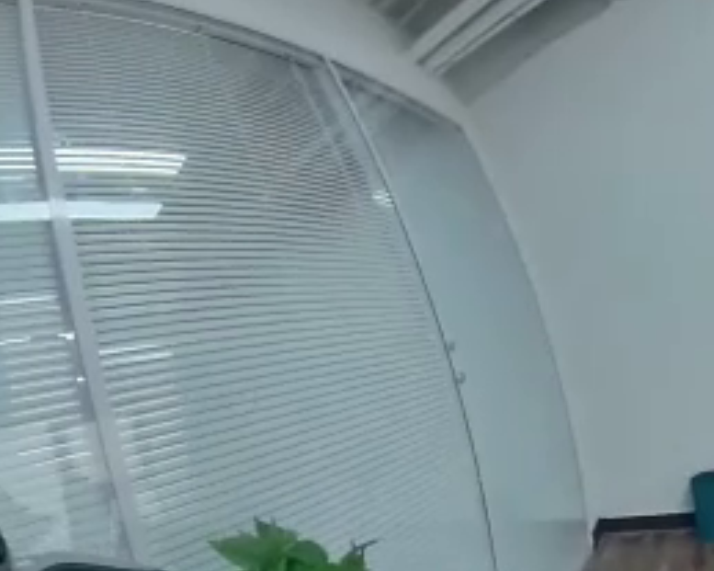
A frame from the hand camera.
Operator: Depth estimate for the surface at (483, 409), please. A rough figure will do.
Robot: 58 inches
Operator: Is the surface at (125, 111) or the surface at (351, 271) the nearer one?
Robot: the surface at (125, 111)
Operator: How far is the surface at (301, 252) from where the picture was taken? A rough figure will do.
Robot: 43 inches
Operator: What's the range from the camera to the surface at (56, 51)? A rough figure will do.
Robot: 33 inches
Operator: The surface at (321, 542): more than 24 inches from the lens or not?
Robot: yes
